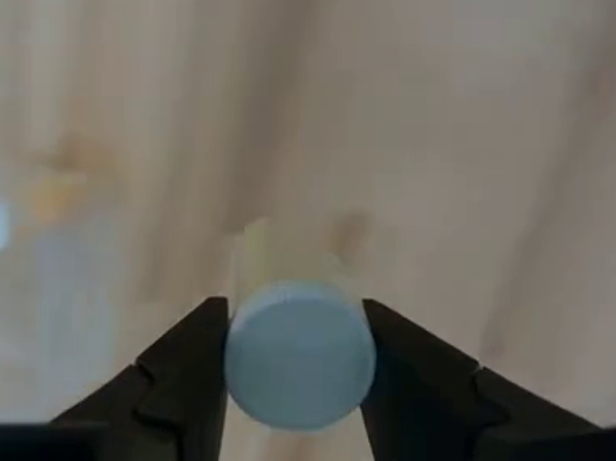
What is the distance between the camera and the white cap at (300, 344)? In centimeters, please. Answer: 9 cm
